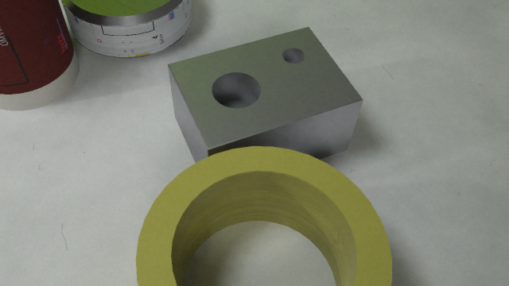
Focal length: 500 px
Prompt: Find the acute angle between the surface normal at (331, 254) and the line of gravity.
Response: 90°.

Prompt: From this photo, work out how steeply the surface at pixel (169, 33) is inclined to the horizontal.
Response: 90°.

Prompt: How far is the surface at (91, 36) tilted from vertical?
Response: 0°.

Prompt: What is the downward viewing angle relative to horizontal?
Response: 53°.

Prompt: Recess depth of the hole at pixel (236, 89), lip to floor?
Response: 2.1 cm.

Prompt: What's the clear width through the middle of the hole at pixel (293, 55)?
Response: 1.3 cm.

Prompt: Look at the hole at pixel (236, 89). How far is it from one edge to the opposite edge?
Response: 2.6 cm.

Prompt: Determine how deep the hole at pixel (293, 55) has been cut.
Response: 0.9 cm.

